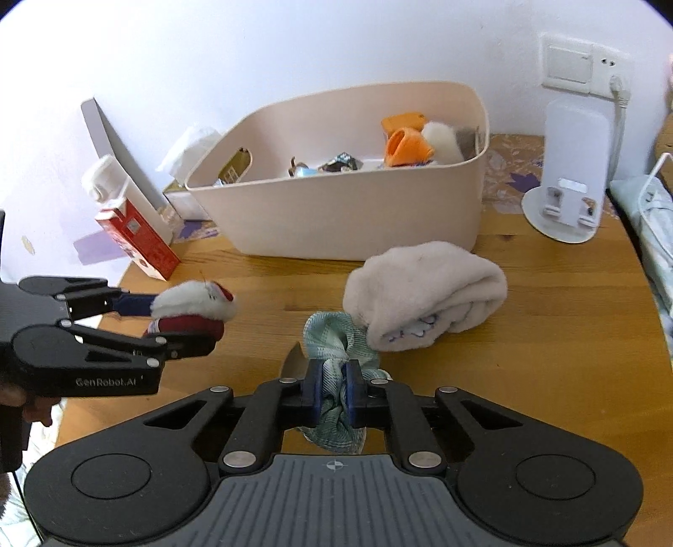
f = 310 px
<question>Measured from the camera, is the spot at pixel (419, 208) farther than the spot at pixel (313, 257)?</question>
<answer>no</answer>
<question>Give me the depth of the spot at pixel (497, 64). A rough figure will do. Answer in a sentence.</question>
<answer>Its depth is about 0.31 m.</answer>
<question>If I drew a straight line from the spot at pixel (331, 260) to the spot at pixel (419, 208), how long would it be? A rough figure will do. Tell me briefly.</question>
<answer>approx 0.14 m</answer>
